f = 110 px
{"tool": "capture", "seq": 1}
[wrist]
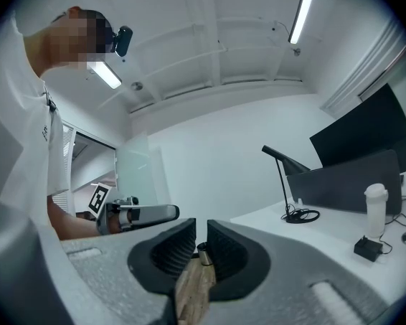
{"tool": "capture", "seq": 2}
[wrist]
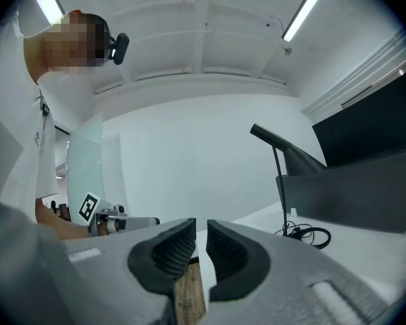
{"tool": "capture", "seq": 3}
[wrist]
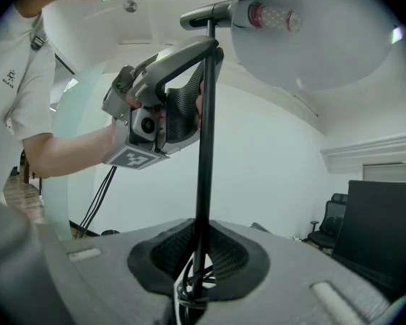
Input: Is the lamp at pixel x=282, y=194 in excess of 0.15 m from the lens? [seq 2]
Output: yes
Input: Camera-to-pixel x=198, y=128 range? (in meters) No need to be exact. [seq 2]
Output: 1.6 m
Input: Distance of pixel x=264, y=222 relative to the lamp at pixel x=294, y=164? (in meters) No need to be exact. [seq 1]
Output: 0.5 m
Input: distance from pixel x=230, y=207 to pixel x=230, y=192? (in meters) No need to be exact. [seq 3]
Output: 0.2 m
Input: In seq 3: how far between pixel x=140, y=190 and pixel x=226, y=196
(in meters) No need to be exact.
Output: 1.0 m
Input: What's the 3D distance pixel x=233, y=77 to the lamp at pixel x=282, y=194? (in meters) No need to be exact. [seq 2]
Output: 2.8 m
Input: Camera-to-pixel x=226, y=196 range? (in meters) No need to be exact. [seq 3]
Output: 1.3 m
